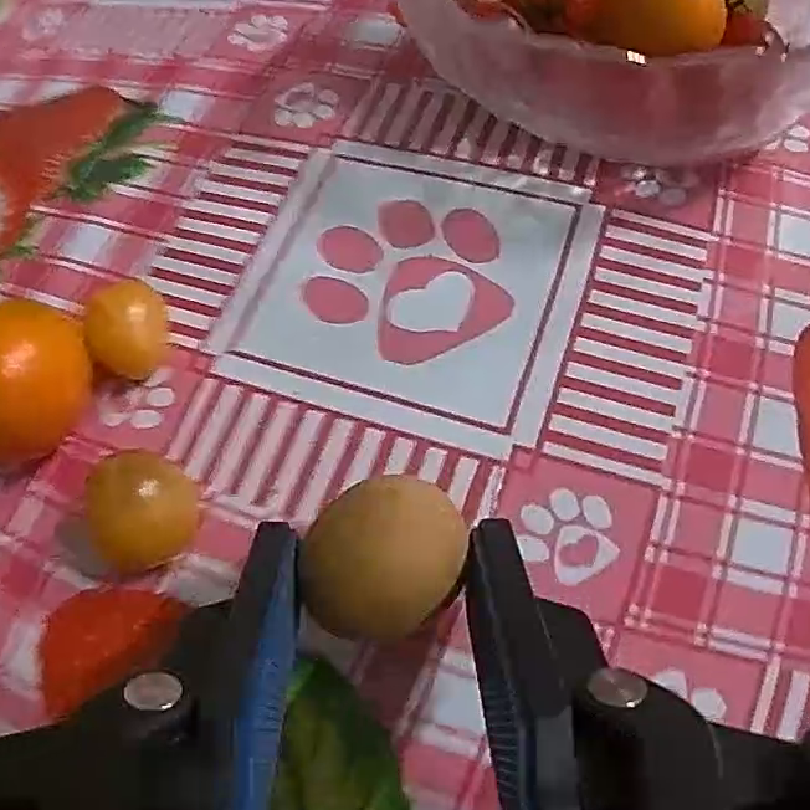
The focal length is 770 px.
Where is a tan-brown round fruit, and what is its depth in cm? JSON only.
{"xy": [384, 557], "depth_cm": 11.0}
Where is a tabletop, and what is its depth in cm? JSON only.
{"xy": [770, 375], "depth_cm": 14.5}
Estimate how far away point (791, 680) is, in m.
0.115
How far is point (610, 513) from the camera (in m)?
0.137
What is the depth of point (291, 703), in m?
0.129
